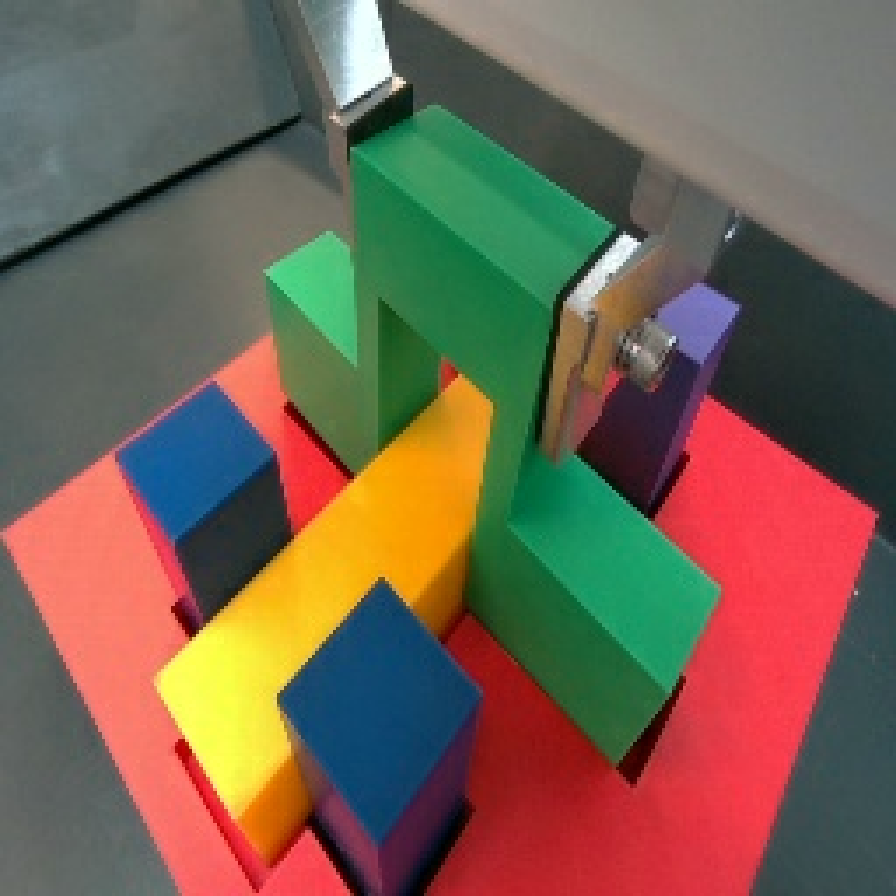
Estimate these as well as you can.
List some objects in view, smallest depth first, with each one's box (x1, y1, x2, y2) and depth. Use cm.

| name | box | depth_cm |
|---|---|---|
| blue block | [280, 581, 483, 896] | 10.8 |
| blue block | [116, 385, 290, 620] | 13.6 |
| yellow block | [158, 378, 490, 861] | 16.6 |
| purple block | [581, 284, 738, 514] | 19.4 |
| red board | [4, 340, 875, 896] | 19.8 |

